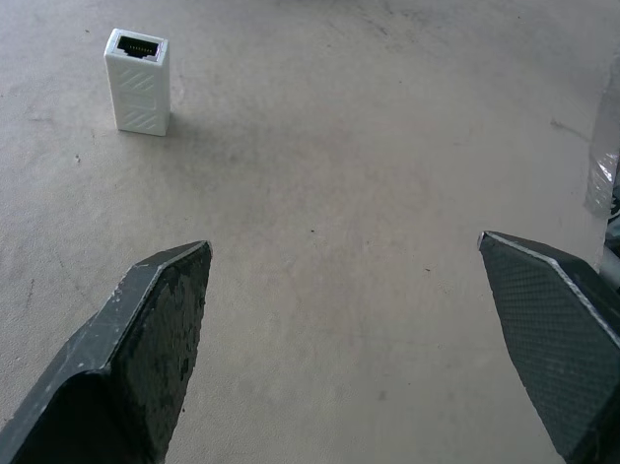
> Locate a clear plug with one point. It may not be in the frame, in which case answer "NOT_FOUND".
NOT_FOUND
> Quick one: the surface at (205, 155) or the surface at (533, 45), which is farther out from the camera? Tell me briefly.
the surface at (533, 45)
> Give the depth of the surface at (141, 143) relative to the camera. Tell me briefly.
Its depth is about 6.6 inches.
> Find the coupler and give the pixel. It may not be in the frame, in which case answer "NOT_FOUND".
(139, 82)
